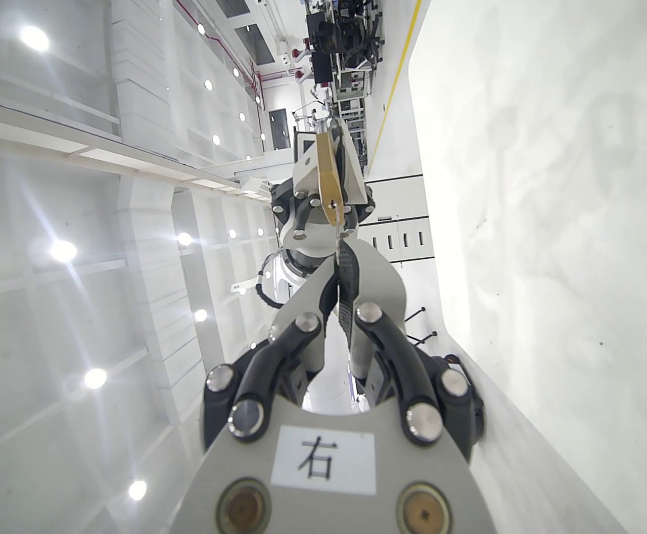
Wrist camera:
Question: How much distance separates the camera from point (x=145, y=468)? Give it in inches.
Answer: I'd say 117.8 in.

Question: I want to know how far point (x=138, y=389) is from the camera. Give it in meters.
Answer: Around 3.187 m.

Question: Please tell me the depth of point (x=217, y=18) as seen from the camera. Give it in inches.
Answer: Close to 209.5 in.

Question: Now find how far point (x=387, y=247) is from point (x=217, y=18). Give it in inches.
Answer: Around 280.8 in.

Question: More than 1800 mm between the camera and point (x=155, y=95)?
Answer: Yes

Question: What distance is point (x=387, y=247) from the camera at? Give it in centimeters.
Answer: Roughly 222.8 cm.

